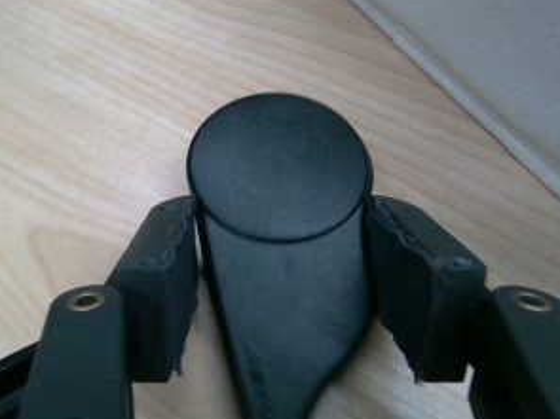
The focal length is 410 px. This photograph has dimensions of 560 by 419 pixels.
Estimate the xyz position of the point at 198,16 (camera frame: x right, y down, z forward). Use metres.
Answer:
(-0.033, -0.078, 0.163)

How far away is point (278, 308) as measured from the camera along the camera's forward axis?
8.4 cm

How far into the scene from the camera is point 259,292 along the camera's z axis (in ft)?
0.279

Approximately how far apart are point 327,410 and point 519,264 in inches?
2.63

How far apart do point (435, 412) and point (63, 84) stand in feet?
0.493

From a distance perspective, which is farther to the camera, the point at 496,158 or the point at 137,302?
the point at 496,158

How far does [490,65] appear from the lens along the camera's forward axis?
0.417ft

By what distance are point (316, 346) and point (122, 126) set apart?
0.095 metres

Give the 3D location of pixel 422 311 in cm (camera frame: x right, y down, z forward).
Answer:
(2.4, 1.7, 7.2)

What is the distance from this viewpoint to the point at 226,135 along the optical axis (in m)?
0.099

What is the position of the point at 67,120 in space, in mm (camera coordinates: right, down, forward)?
(-71, -30, 132)

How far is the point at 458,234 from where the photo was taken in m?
0.120

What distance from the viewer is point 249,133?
0.100m

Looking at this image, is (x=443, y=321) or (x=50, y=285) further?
(x=50, y=285)

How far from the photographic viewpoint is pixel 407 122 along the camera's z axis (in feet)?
0.461

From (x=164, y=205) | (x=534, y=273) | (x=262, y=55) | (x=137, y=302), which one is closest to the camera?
(x=137, y=302)

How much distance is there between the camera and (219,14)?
16.4cm

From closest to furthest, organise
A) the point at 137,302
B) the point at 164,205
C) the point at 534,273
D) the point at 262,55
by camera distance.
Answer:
the point at 137,302, the point at 164,205, the point at 534,273, the point at 262,55

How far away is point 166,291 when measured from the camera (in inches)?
2.61

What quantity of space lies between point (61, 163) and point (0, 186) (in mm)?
19

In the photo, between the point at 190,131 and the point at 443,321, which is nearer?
the point at 443,321

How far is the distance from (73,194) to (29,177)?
16 mm

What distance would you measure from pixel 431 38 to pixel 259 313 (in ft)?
0.374
